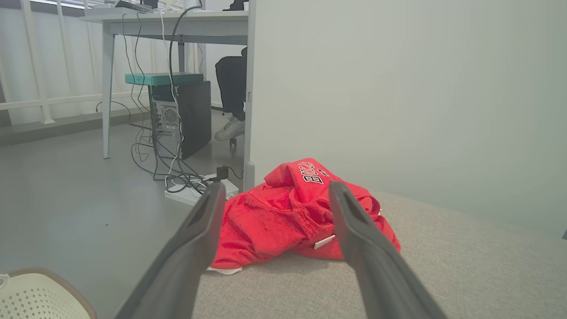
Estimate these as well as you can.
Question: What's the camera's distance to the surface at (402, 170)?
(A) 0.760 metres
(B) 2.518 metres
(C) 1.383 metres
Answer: A

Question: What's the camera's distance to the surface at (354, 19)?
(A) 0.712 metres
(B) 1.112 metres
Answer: A

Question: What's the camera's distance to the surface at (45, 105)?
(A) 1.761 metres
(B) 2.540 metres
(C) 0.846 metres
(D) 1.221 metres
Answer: A

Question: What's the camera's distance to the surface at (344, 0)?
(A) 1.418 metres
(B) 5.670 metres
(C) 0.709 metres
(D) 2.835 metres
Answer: C

